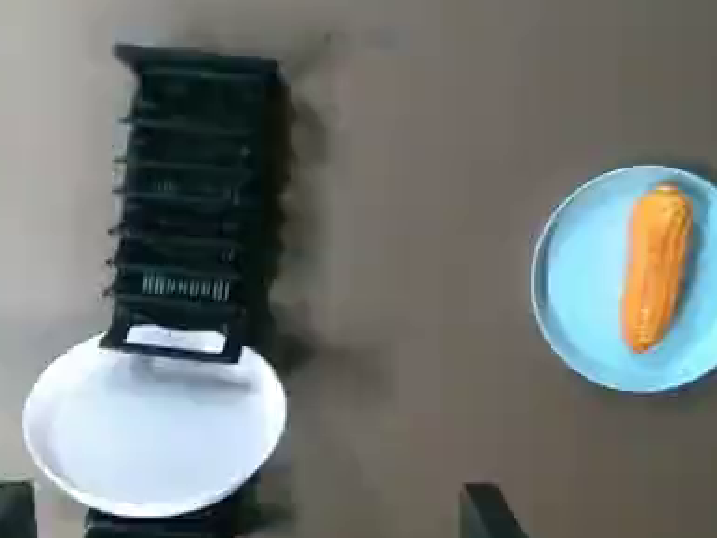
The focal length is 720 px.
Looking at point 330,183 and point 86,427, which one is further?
point 330,183

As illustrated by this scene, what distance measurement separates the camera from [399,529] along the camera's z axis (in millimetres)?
631

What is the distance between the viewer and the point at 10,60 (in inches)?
22.24

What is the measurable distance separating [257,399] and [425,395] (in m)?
0.150

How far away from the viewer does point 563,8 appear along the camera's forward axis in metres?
0.595

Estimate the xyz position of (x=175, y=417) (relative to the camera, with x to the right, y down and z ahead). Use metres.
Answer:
(-0.138, 0.112, 0.537)

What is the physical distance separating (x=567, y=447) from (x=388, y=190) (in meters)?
0.266

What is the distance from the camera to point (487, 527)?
0.124m

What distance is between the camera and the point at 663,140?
0.613m

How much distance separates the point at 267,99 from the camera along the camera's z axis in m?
0.561

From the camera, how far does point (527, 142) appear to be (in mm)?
605

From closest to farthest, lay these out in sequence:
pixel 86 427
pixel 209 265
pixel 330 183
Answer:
pixel 86 427, pixel 209 265, pixel 330 183

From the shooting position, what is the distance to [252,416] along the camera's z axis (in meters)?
0.538

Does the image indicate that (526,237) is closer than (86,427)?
No

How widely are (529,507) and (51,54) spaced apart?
1.820 feet

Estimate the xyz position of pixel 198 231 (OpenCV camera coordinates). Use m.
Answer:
(-0.127, -0.029, 0.560)

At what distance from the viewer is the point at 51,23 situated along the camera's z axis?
56.4 cm

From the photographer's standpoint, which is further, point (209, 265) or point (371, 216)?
point (371, 216)

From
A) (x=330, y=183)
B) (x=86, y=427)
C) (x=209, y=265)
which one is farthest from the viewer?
(x=330, y=183)

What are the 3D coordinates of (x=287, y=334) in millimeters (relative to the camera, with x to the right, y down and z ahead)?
(-60, 54, 606)

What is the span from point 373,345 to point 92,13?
0.360 metres

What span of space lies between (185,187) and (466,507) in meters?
0.458

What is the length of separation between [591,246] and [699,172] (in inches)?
4.26
